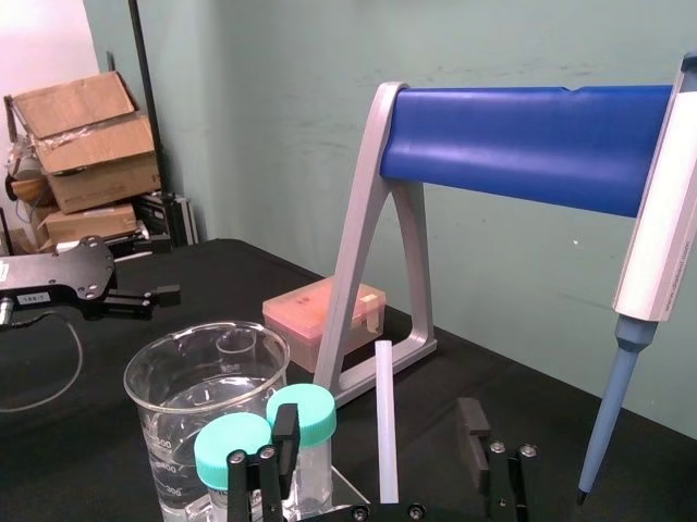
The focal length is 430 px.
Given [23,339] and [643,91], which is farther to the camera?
[23,339]

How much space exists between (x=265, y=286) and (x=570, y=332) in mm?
487

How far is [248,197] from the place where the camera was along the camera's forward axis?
4.427 ft

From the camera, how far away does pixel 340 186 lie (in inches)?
39.61

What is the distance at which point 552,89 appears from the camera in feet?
0.83

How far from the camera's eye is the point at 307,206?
1.13 meters

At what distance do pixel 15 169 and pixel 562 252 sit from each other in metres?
1.99

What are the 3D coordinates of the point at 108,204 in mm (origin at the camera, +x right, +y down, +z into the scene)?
(-962, -248, 1675)

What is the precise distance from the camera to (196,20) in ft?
4.25

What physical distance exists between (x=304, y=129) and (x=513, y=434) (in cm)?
87.9

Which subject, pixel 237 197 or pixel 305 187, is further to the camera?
pixel 237 197

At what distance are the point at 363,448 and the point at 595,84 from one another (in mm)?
545

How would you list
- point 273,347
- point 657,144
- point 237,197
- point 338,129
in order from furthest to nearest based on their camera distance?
point 237,197 → point 338,129 → point 273,347 → point 657,144

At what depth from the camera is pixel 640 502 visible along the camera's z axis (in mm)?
295

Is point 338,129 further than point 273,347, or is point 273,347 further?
point 338,129

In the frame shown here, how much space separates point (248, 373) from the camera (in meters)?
0.30

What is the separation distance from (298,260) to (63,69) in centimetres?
185.7

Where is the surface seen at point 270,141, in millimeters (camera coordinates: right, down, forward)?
(-225, -346, 1172)

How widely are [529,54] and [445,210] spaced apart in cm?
28.5

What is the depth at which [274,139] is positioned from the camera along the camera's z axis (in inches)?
45.49

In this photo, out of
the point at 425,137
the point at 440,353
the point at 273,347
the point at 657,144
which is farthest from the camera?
the point at 440,353

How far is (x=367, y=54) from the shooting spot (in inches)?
32.96

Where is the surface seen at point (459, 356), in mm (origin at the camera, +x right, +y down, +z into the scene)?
(116, 96, 468)
